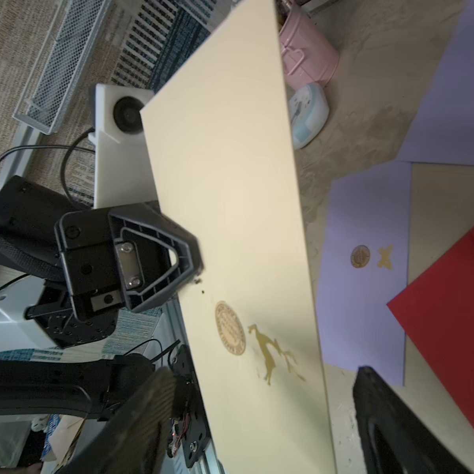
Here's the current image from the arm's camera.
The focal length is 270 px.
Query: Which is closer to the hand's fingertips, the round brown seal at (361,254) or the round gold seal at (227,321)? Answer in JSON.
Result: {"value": "round gold seal"}
